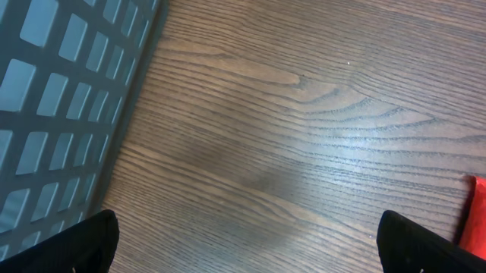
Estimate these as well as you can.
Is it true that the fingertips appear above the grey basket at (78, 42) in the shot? no
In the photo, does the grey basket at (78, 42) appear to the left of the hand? yes
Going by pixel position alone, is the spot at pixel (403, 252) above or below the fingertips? below
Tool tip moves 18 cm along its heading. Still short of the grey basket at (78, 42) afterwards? no
